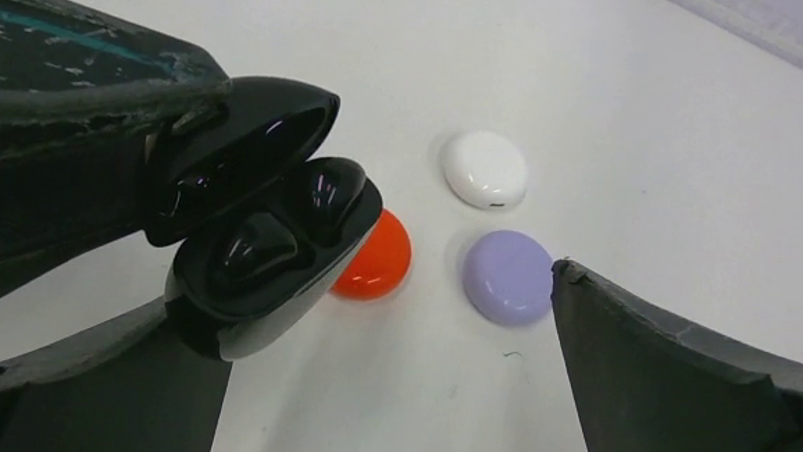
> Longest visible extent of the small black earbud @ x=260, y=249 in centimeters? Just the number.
1.6
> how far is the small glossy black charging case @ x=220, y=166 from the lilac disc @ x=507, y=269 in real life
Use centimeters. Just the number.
19.4
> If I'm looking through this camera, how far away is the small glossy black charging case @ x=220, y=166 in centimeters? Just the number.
9.2
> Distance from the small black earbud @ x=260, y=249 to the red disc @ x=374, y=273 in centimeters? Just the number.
15.5
